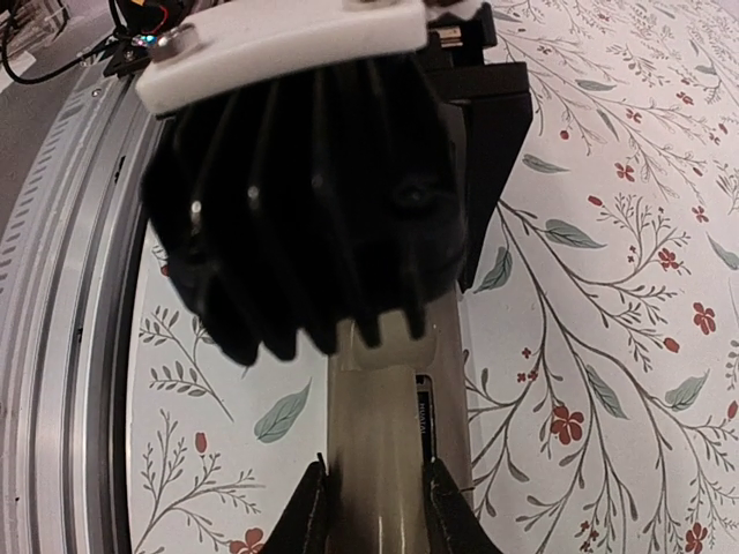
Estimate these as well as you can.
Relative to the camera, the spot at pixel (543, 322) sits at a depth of 15 centimeters.
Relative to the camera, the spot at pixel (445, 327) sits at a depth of 14 centimeters.
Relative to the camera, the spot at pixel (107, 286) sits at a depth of 18 centimeters.
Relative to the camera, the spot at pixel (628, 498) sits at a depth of 12 centimeters.
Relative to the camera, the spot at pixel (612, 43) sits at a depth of 26 centimeters.
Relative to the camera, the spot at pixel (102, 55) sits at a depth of 32 centimeters.
